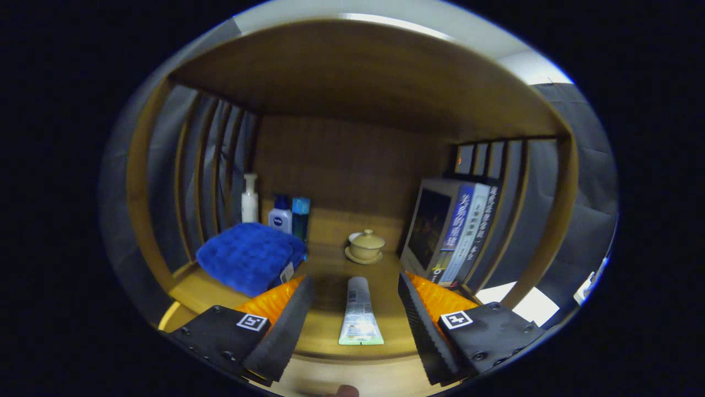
Q: Of the two, the blue-capped lotion bottle near column 280, row 215 and the folded blue towel near column 249, row 255, which is closest to the camera? Tell me briefly.
A: Closer: the folded blue towel
Q: Of the two, the saucer near column 367, row 262 and the wooden countertop near column 330, row 331, which is closest to the camera? Tell me briefly.
A: Closer: the wooden countertop
Q: Of the two, the white pump bottle near column 249, row 199 and the shelf board near column 358, row 71, which is closest to the camera? Tell me briefly.
A: Closer: the shelf board
Q: Of the two, the surface at column 293, row 243 and the surface at column 375, row 319, which is closest to the camera? Tell me briefly.
A: Closer: the surface at column 375, row 319
Q: Of the two, the surface at column 354, row 240 and the white squeeze tube near column 359, row 313, which is closest to the camera? Tell me briefly.
A: Closer: the white squeeze tube near column 359, row 313
Q: Of the two, the surface at column 509, row 194 and the surface at column 249, row 156, which is closest to the camera? Tell me briefly.
A: Closer: the surface at column 509, row 194
